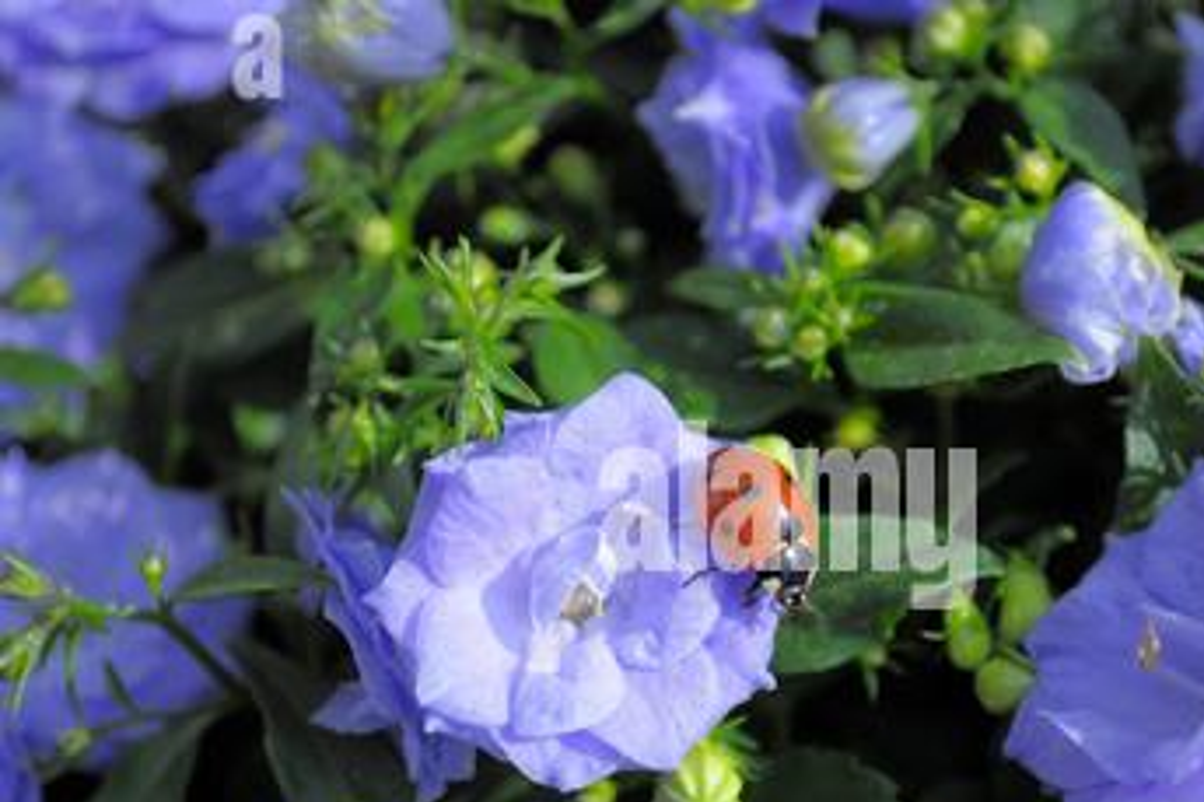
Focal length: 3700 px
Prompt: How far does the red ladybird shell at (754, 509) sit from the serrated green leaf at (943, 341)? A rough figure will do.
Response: ~2 centimeters.

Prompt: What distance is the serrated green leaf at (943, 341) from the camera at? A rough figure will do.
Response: ~18 centimeters.

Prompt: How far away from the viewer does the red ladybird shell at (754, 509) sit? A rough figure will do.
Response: ~16 centimeters.

